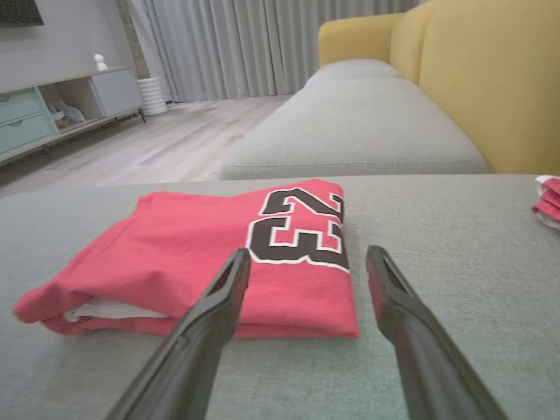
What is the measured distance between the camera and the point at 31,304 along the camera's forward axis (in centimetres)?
17.5

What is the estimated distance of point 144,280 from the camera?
0.18 m

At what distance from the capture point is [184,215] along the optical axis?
25.4 cm

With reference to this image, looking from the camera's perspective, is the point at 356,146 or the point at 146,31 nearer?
the point at 356,146

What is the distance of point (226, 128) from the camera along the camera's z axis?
94.56 inches

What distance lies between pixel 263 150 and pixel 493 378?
56.0cm

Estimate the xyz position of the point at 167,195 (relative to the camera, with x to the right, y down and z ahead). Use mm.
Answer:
(-113, -14, 302)

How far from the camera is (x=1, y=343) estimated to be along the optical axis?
21.0cm

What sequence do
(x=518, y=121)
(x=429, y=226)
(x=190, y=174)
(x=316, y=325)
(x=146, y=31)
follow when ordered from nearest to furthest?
(x=316, y=325)
(x=429, y=226)
(x=518, y=121)
(x=190, y=174)
(x=146, y=31)

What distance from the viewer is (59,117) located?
2326mm

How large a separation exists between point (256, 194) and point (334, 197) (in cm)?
7.1

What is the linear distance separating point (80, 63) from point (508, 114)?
3272 mm

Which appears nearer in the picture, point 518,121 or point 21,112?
point 518,121

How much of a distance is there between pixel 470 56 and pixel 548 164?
1.425 feet

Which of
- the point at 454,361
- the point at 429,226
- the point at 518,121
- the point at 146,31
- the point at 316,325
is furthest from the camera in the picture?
the point at 146,31

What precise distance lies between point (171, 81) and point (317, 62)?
6.160ft

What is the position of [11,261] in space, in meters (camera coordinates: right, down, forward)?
(-0.277, 0.053, 0.306)

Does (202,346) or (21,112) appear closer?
(202,346)

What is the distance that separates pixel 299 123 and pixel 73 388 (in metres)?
0.67

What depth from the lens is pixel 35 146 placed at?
1.97 meters

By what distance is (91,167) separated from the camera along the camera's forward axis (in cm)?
194.0

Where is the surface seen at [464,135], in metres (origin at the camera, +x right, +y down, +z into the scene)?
(0.395, -0.161, 0.595)

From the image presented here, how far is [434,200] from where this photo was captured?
0.30m
